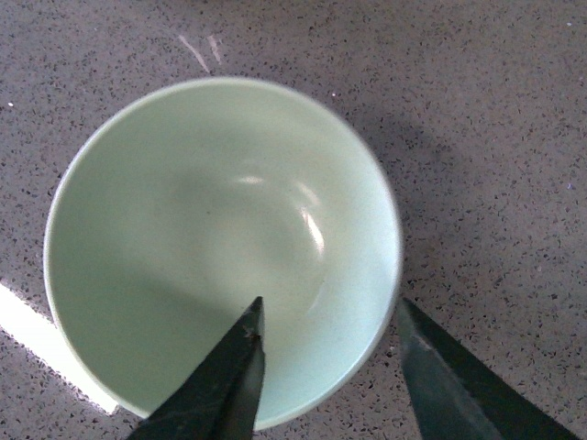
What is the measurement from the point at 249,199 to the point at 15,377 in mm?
167

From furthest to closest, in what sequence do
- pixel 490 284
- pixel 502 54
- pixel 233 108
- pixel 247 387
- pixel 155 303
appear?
pixel 502 54 → pixel 490 284 → pixel 155 303 → pixel 233 108 → pixel 247 387

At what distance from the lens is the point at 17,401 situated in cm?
20.4

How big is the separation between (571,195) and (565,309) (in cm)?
6.3

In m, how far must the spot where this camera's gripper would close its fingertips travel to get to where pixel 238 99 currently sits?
0.088

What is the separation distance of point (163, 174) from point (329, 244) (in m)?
0.089

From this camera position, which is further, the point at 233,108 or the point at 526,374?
the point at 526,374

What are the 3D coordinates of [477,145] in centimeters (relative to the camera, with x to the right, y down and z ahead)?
(10.6, -4.6, 21.0)

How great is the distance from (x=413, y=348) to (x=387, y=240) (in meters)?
0.053

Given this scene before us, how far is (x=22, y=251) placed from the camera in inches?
8.37

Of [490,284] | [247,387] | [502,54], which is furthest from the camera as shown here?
[502,54]

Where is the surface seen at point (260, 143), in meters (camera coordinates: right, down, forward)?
(-0.016, -0.038, 0.174)

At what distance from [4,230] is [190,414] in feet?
0.724

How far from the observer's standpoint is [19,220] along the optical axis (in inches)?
8.48

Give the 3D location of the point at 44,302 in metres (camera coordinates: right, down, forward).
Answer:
(-0.144, 0.045, 0.209)

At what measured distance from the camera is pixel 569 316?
19.2 centimetres

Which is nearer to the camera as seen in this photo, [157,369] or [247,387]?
[247,387]

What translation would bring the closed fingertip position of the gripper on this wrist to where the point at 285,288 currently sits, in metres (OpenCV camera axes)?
(-0.012, 0.012, 0.100)

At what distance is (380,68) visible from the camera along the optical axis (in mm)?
222

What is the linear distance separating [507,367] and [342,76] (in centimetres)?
18.9

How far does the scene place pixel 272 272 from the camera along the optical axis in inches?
7.99

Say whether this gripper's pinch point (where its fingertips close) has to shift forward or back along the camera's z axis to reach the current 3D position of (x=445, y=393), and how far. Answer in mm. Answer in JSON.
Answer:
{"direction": "back", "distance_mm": 24}

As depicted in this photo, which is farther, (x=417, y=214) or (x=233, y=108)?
(x=417, y=214)

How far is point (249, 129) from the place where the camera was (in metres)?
0.163

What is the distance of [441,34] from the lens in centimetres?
22.3

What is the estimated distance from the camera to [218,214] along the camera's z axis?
0.670 feet

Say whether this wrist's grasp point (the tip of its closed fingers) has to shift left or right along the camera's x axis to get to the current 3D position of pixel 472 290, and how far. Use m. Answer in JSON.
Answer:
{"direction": "right", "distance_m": 0.090}
